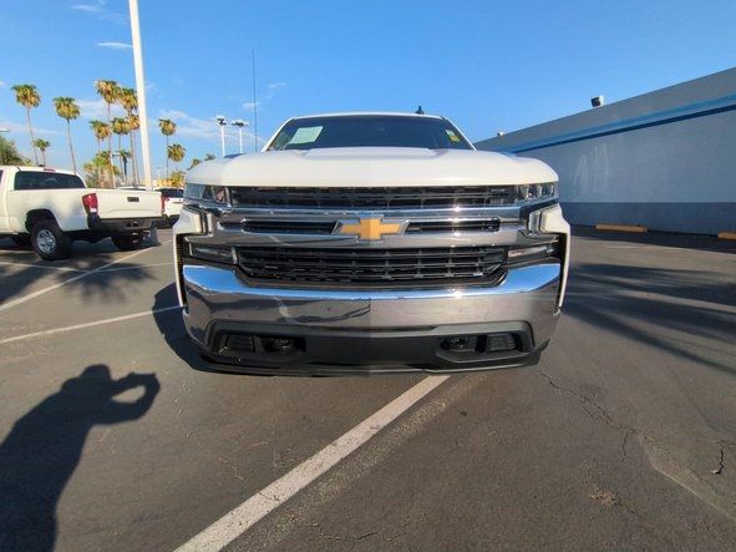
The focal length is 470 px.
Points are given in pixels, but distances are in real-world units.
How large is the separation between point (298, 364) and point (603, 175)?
1908 centimetres

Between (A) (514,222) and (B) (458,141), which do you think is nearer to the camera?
(A) (514,222)

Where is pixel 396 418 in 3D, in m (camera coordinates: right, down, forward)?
(0.18, 0.88, 2.93)

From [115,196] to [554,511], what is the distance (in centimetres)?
989

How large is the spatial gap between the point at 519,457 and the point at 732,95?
1557 centimetres

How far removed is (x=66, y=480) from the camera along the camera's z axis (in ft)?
7.60

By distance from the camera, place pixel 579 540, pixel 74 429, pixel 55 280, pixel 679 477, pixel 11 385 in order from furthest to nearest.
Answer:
pixel 55 280 > pixel 11 385 > pixel 74 429 > pixel 679 477 > pixel 579 540

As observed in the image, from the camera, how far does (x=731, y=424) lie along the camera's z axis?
9.47ft

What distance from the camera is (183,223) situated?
2.64 metres

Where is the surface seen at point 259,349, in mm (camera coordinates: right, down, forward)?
(-572, 387, 2485)

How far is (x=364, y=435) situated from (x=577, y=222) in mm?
20241

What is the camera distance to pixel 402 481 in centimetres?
232

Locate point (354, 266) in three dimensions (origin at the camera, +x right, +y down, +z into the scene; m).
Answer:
(-0.07, -0.05, 2.44)

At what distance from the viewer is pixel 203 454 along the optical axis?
2.56 m

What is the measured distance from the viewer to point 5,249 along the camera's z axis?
11764 millimetres

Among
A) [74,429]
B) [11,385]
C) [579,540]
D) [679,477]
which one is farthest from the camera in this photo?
[11,385]

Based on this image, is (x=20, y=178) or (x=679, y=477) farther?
(x=20, y=178)

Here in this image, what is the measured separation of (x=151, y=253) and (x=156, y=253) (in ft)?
0.38

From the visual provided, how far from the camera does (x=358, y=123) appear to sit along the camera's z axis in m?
4.25

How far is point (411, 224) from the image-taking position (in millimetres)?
2418

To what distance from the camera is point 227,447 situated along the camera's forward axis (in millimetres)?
2621

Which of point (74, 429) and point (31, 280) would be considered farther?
point (31, 280)

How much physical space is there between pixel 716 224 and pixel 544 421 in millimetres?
14471
